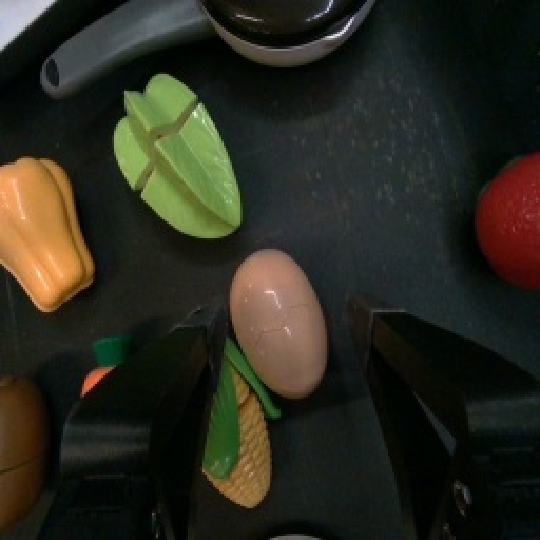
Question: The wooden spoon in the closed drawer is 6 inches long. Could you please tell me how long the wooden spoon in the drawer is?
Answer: The wooden spoon is 6 inches long.

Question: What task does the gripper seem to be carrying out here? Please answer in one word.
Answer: Grasping

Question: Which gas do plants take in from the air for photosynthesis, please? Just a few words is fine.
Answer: Carbon dioxide

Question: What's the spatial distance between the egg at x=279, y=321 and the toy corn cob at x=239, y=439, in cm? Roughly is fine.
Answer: 4

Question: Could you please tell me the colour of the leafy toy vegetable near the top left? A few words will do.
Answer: Light green

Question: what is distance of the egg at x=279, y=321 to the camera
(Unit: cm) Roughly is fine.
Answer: 15

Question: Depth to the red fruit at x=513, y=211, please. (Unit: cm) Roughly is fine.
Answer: 14

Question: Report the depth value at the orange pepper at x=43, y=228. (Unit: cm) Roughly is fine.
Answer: 18

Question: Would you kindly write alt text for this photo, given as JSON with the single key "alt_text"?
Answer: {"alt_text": "A gripper's two black fingers on either side of a toy egg, with other play food and a pan on a dark surface."}

